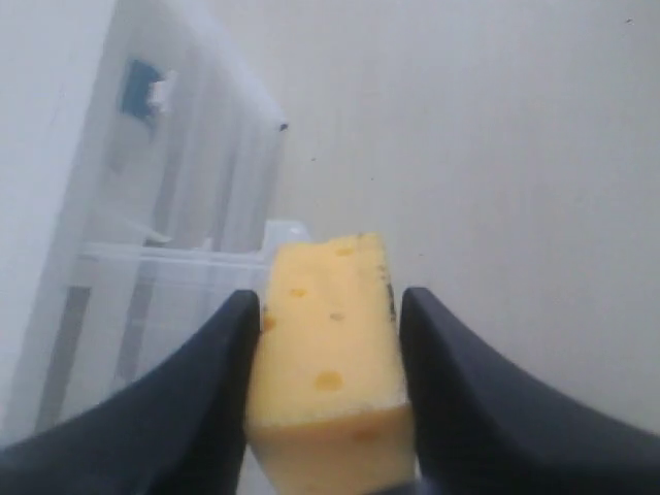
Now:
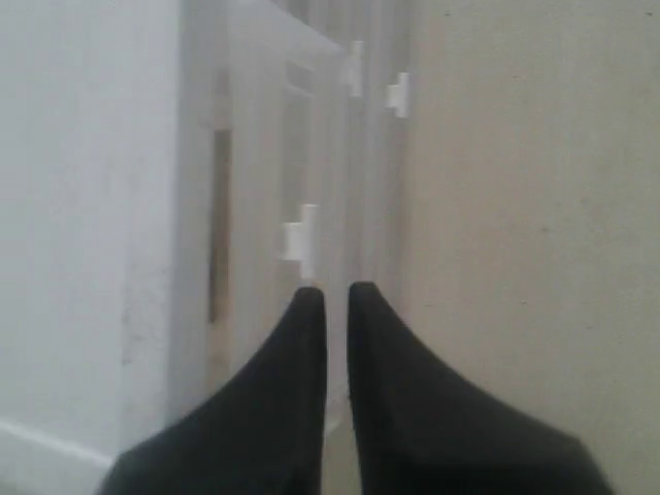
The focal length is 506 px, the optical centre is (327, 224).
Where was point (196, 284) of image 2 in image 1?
[19, 409]
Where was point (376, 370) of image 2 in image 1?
on the gripper
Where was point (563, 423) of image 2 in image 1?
out of view
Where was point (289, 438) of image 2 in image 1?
on the gripper
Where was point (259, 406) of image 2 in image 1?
on the gripper
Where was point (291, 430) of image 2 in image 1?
on the gripper
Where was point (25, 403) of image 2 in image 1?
out of view
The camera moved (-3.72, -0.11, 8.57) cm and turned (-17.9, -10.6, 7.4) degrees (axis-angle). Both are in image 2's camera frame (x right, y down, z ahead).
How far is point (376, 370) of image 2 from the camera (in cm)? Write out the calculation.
Same point in image 1: it moves with the camera, so can't triangulate
Estimated depth ≈ 8.6 cm
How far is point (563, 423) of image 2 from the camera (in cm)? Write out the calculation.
Same point in image 1: out of view, so can't triangulate
Estimated depth ≈ 31.6 cm
